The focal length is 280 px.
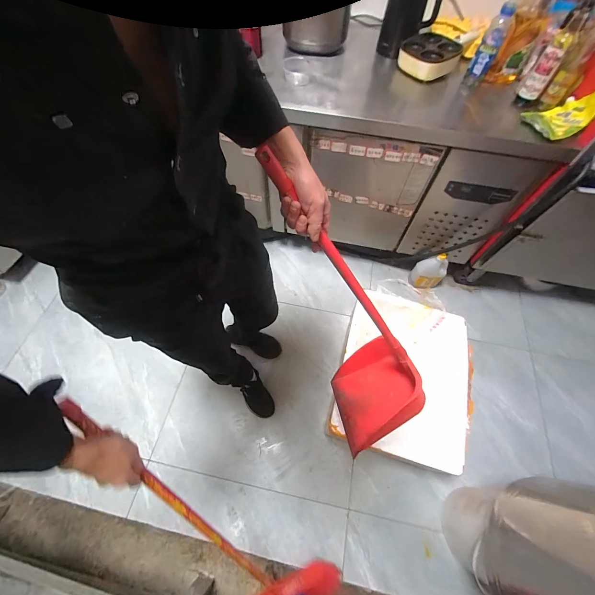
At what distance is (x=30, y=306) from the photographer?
4.634 feet

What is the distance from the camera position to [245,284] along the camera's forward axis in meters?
0.629

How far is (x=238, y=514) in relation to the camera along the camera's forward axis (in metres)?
1.051

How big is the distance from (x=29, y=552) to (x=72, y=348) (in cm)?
76.2

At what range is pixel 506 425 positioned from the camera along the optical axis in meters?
1.236

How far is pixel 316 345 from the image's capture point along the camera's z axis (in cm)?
136.3

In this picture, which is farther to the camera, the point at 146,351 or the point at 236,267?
the point at 146,351

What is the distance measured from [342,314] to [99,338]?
1.233 m

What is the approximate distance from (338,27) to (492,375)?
162.7 centimetres

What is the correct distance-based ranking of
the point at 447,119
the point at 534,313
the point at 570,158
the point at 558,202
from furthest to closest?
1. the point at 534,313
2. the point at 447,119
3. the point at 558,202
4. the point at 570,158

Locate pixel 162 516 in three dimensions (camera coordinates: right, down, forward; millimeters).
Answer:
(-489, 794, 1014)

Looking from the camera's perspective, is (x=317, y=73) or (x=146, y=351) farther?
(x=146, y=351)

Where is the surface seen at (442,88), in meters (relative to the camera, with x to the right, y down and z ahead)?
(0.563, -0.809, 1.083)

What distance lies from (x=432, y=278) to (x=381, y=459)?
892mm

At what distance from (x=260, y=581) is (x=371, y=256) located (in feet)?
5.183

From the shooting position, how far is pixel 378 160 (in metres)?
1.027

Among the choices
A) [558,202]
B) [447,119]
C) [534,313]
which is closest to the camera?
[558,202]

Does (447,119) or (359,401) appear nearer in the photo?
(359,401)

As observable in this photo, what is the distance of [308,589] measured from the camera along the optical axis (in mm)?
955

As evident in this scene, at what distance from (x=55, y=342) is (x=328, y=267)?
1.416 m

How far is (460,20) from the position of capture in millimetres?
1227

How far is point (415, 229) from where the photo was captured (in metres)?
1.287

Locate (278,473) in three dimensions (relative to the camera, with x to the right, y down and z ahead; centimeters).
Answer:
(-7.5, 70.0, 111.3)
